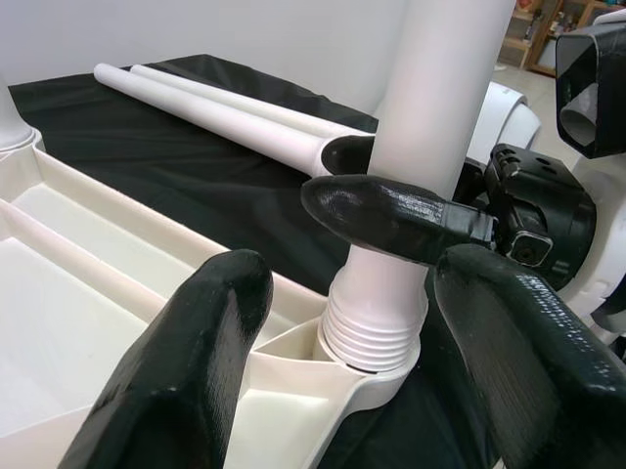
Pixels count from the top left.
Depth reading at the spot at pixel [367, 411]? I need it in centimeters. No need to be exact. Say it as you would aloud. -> Twenty-three centimetres.
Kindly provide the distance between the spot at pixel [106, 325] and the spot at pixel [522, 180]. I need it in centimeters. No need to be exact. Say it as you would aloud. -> Twenty-four centimetres.
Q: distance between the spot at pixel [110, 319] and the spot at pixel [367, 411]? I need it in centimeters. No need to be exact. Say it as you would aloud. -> Seventeen centimetres.
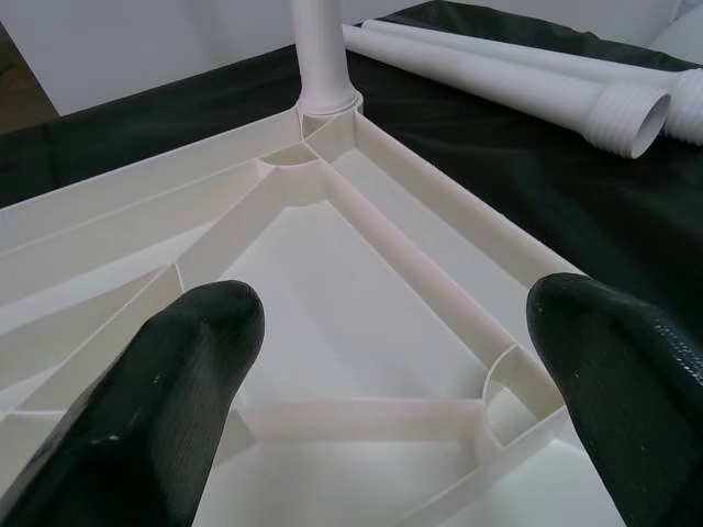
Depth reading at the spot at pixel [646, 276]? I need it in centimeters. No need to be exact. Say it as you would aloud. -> Twenty-three centimetres.
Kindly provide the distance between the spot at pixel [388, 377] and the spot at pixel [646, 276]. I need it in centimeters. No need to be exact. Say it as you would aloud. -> Fifteen centimetres.
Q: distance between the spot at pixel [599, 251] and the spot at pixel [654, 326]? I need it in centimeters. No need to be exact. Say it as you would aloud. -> Twenty centimetres.
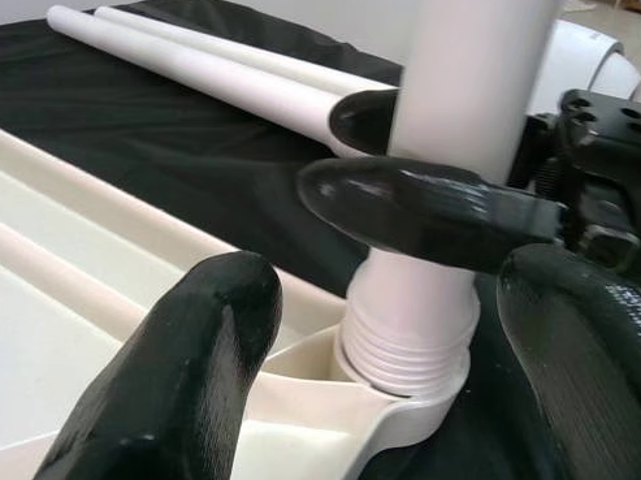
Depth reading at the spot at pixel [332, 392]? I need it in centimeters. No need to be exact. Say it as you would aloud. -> Twenty-two centimetres.
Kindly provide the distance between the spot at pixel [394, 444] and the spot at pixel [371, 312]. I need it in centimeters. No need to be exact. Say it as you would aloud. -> Six centimetres.
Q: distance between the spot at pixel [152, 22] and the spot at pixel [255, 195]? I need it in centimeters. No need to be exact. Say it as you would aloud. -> Thirty centimetres.
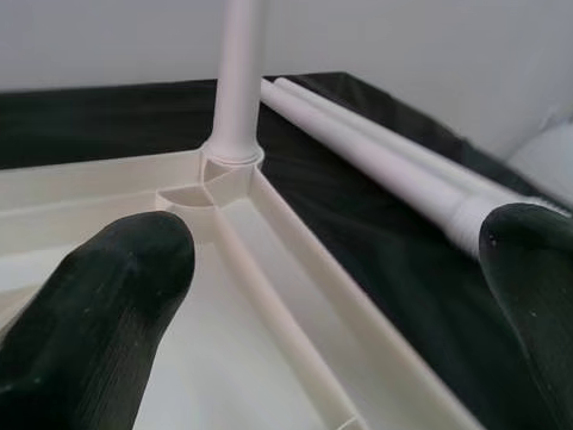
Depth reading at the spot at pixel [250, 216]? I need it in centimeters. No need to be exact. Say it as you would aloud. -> Thirty-seven centimetres.
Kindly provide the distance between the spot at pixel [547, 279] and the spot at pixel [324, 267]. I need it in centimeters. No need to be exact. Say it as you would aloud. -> Twenty-four centimetres.
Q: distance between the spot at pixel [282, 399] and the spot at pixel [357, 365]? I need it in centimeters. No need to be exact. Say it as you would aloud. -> Five centimetres.
